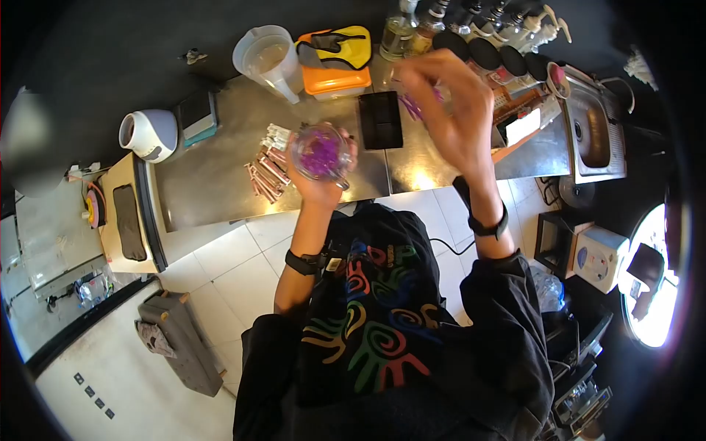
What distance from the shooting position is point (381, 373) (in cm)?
18.3

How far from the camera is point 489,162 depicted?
7.19 inches

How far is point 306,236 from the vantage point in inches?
13.47

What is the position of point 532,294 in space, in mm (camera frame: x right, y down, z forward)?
(300, 114, 241)

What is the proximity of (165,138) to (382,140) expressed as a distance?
714 mm

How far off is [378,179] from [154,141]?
71.2 cm

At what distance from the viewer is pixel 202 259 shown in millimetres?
1531

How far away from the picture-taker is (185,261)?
1557mm

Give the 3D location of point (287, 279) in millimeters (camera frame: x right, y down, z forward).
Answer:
(-90, 101, 369)

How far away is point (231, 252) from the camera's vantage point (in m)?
1.508

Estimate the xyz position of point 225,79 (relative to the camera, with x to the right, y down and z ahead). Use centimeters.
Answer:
(-35.9, -44.2, 53.7)

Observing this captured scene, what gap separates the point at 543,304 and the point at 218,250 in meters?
2.482

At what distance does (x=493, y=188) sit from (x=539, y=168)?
668 mm

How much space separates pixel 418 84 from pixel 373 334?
259 millimetres

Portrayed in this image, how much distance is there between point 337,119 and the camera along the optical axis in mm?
574

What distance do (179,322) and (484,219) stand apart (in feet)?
6.694

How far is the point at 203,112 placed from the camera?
542 millimetres

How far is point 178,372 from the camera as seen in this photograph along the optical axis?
1.400m
